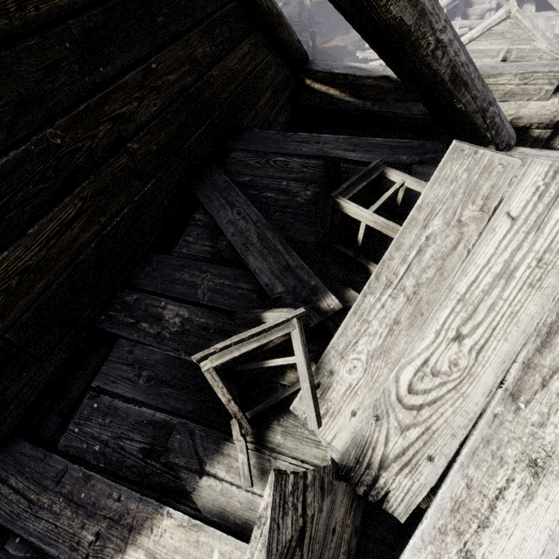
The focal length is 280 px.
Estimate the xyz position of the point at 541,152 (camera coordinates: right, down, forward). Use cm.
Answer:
(284, -138, 303)

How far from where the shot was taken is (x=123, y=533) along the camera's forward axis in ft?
4.93

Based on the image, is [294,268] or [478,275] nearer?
[478,275]

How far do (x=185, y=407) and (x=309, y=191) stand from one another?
219 centimetres

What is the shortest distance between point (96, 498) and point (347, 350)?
1.67 m

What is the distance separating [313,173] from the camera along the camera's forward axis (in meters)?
2.96

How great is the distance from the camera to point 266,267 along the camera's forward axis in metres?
2.21

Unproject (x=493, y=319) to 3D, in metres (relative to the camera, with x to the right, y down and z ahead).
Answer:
(0.97, 0.18, 1.27)

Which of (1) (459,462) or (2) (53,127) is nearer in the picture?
(1) (459,462)

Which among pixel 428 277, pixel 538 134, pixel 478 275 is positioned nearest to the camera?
pixel 478 275

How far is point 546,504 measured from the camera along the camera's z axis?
103 centimetres

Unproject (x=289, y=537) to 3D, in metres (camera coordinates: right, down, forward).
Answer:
(0.04, 0.92, 1.00)

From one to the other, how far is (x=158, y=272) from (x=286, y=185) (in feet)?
5.00

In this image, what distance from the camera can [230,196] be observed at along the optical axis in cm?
276

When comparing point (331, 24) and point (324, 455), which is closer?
point (324, 455)

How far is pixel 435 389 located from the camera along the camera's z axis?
129 cm

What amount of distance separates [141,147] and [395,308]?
2320 mm

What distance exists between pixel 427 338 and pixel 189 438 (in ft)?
4.97

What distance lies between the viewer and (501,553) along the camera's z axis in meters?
1.04

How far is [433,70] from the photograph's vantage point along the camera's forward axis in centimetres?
221

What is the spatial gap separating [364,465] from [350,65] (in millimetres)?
6004

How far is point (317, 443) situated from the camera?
5.54ft

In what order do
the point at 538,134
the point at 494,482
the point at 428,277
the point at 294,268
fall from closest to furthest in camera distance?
the point at 494,482 → the point at 428,277 → the point at 294,268 → the point at 538,134
